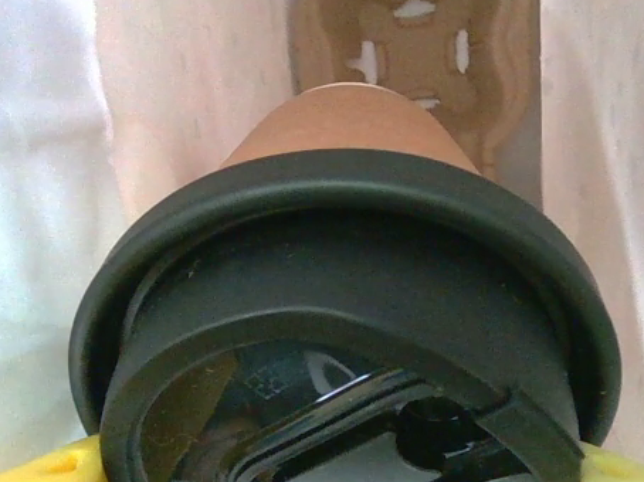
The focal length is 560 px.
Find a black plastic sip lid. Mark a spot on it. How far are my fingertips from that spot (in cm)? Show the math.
Where the fingertips would meet: pixel (340, 472), depth ≈ 9.4 cm
Black plastic sip lid: pixel (345, 369), depth ≈ 7.6 cm
Ahead = object depth − fingertip depth = 7.6 − 9.4 = -1.8 cm
Right of the fingertips ≈ 0.0 cm
Down from the fingertips ≈ -2.1 cm
Distance = √(ahead² + right² + down²) = √((-1.8)² + 0.0² + (-2.1)²) = 2.8 cm
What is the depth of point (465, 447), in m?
0.084
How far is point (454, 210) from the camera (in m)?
0.073
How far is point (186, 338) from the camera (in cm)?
7.0
